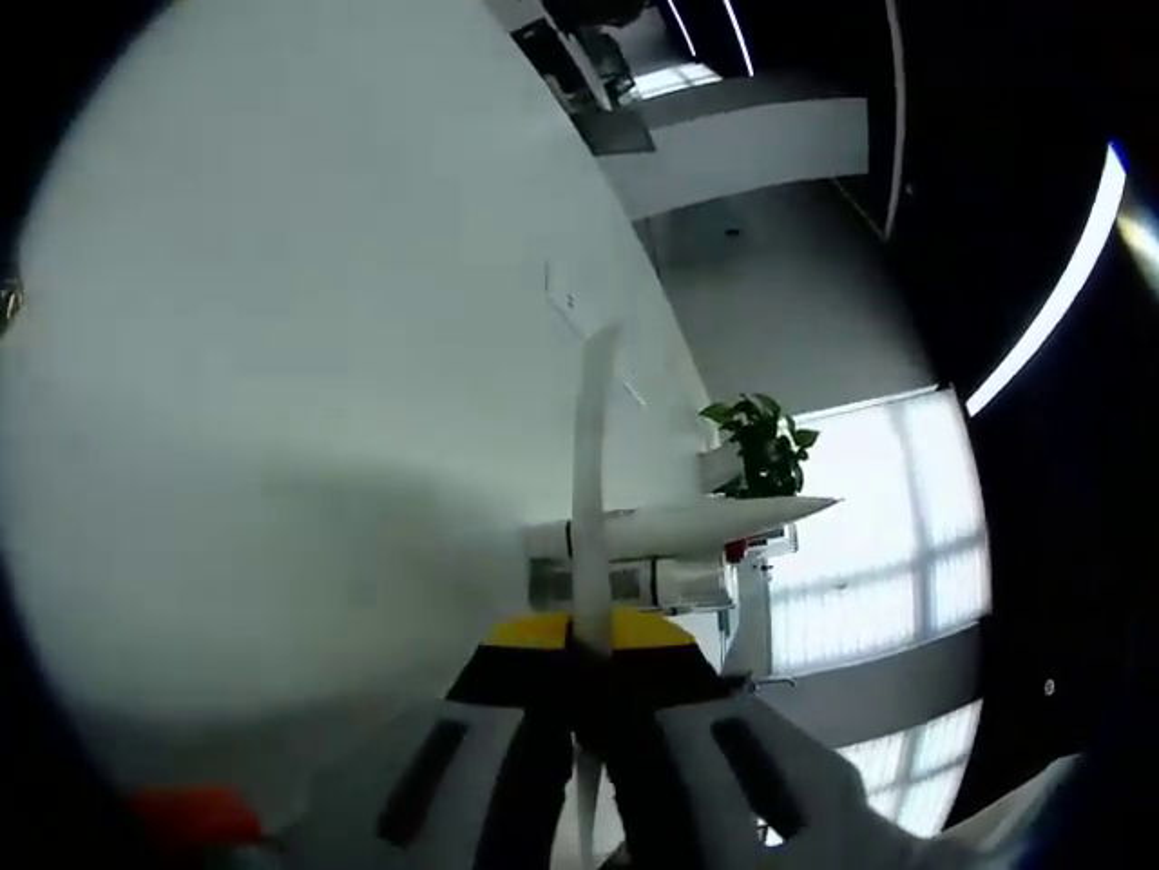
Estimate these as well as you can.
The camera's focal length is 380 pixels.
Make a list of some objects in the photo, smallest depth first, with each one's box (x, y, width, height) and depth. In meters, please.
white pointed rocket model: [525, 497, 313, 63]; 0.183 m
green potted plant: [701, 393, 118, 105]; 0.938 m

